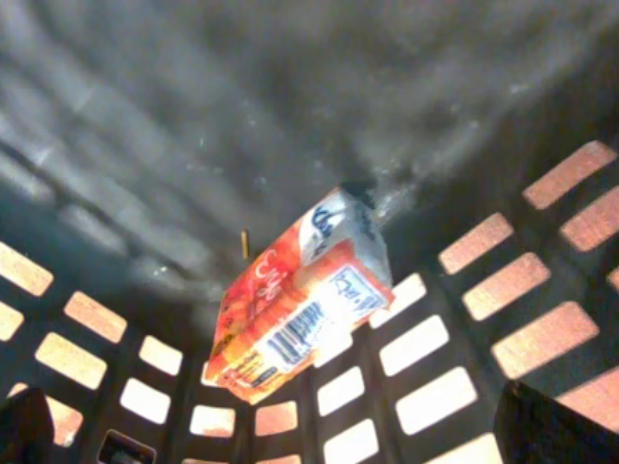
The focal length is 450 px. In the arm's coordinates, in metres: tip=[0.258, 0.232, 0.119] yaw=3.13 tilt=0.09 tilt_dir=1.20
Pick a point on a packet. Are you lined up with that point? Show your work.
Packet: pixel (308, 292)
Spot straight below the gripper: (283, 203)
Gap right in the picture ≈ 0.009 m
Gap up in the picture ≈ -0.010 m
Picture right, in the arm's axes = (cos(yaw), sin(yaw)) = (cos(3.13), sin(3.13)) = (-1.000, 0.012)
Picture up, in the arm's axes = (-sin(yaw), cos(yaw)) = (-0.012, -1.000)
Move = gap right × picture right + gap up × picture up = 0.009 × (-1.000, 0.012) + (-0.010) × (-0.012, -1.000) = (-0.009, 0.010) m
Target = tip + move = (0.258, 0.232) + (-0.009, 0.010) = (0.249, 0.242) m
Distance to move = √((-0.009)² + 0.010²) = 0.013 m
Lined up (within 0.02 m)? 0.013 < 0.02, so yes
